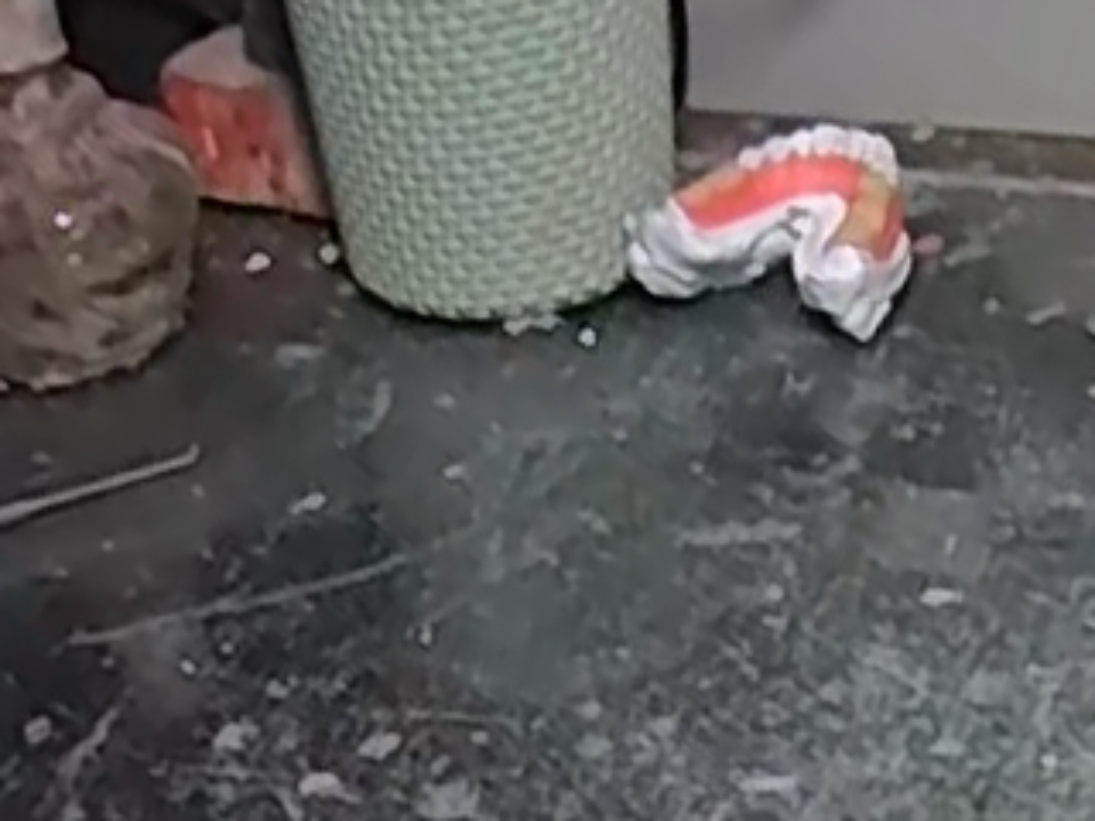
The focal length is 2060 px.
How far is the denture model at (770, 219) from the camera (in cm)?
50.4
